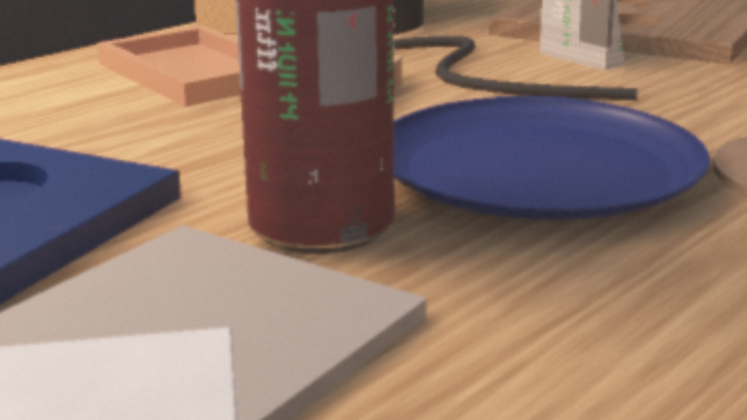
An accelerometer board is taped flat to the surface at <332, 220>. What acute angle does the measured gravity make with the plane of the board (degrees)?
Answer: 0°
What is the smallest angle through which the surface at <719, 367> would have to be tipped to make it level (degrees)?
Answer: 0°
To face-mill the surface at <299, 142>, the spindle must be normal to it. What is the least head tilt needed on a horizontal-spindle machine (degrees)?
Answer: 0°
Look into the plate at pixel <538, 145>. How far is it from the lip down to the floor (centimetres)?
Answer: 0.9 centimetres
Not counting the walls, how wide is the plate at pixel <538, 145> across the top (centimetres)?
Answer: 13.1 centimetres
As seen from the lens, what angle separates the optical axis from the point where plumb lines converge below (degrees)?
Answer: 67°
